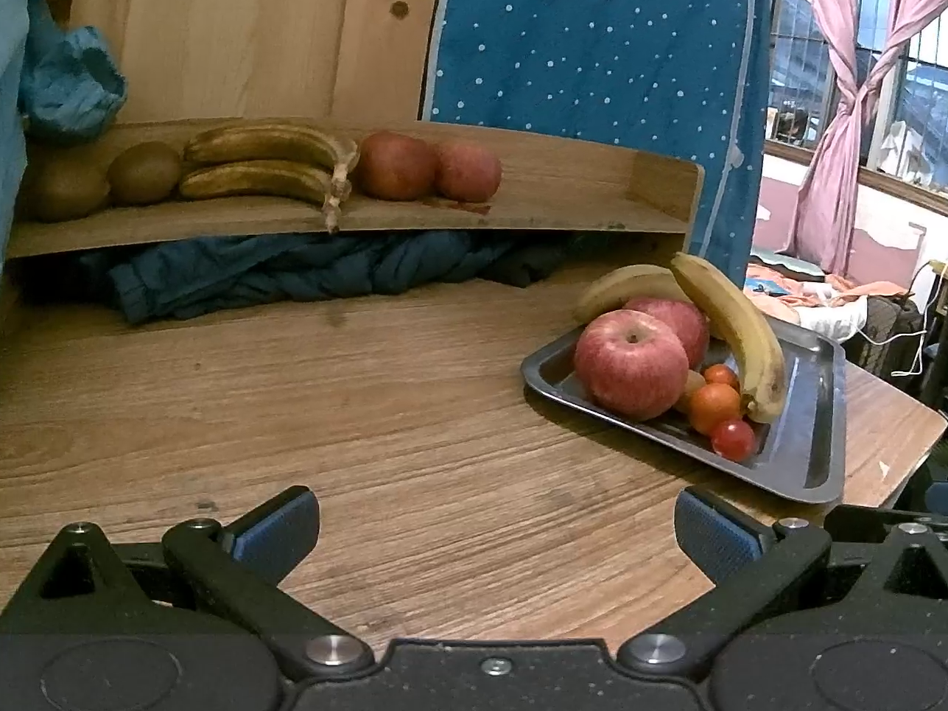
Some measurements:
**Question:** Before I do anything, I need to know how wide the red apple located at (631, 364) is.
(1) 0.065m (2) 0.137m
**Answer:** 1

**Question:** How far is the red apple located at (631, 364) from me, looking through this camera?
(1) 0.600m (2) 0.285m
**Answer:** 2

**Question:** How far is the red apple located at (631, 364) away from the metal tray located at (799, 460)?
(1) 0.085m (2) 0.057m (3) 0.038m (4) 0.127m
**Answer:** 4

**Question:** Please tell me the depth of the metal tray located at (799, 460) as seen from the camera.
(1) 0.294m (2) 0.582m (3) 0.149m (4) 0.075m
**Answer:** 1

